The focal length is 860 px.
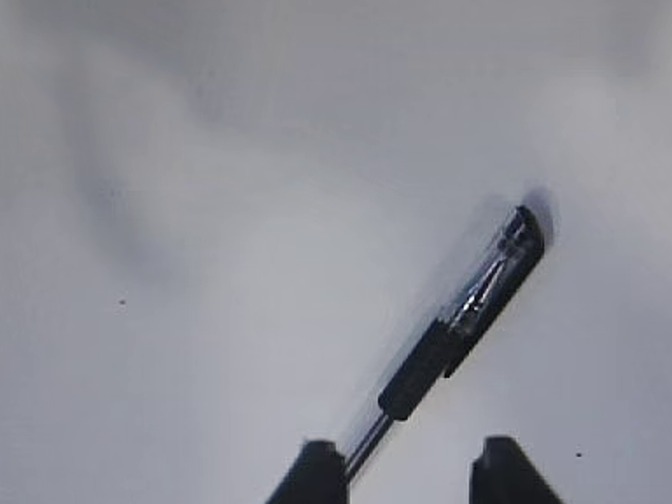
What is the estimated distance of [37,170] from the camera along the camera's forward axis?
0.843ft

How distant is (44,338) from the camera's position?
0.270 m

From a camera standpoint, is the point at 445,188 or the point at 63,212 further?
the point at 63,212

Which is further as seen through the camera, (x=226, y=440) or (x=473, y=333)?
(x=226, y=440)

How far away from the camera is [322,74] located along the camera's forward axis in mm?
227

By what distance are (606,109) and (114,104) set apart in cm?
13.2

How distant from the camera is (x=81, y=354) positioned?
0.268 m

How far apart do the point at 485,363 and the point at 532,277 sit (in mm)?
28

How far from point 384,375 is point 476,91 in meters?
0.082

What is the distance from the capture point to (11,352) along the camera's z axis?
27.5 cm

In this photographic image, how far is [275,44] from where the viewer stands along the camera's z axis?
22.8 centimetres

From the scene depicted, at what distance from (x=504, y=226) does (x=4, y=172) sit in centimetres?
14.6

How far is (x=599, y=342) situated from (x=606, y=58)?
0.073 meters

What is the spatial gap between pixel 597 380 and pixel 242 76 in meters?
0.125

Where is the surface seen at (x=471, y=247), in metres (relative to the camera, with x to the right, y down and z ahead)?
(0.036, -0.001, 0.226)

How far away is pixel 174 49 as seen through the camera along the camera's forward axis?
237 mm

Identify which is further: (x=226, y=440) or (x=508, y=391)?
(x=226, y=440)

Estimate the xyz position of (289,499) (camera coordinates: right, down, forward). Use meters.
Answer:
(-0.005, 0.028, 0.098)

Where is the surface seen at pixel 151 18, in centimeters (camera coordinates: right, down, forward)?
(-4.8, -6.2, 23.6)

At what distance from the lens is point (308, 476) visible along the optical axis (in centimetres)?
10.3

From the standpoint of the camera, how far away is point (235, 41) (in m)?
0.231
